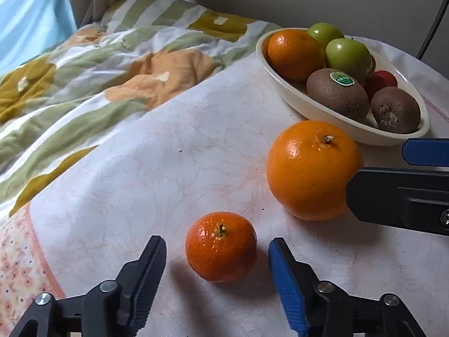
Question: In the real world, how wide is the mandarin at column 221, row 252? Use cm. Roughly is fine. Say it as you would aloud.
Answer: four centimetres

